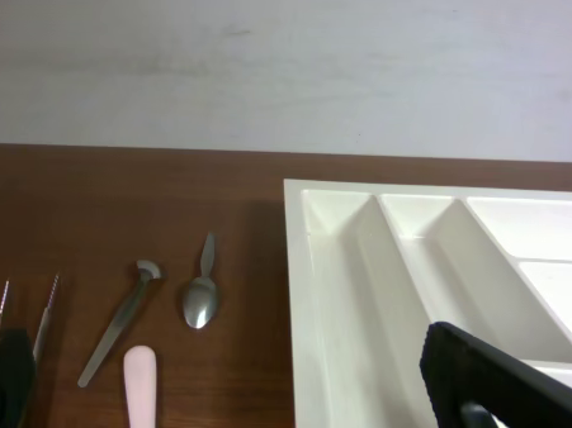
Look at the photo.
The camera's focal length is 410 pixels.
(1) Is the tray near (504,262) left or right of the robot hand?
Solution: right
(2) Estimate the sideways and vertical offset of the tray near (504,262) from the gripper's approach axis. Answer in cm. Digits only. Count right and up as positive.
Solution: [22, -11]
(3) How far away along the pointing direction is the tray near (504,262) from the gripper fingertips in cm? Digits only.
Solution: 20
